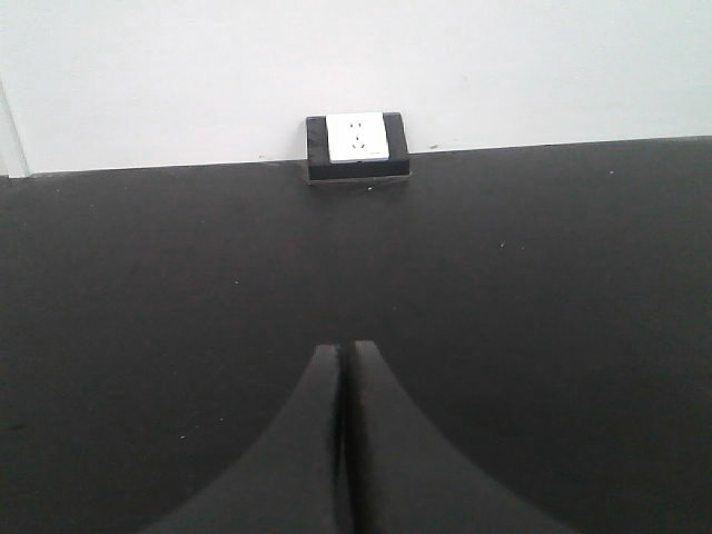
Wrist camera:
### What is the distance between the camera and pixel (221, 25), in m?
about 0.763 metres

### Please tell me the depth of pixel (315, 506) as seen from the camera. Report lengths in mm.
about 62 millimetres

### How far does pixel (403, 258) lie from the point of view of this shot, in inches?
about 23.5 inches

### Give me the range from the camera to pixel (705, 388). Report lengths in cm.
about 41.7 centimetres

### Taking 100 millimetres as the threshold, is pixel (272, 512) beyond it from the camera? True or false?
false

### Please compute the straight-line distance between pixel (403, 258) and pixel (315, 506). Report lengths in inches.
about 21.2 inches

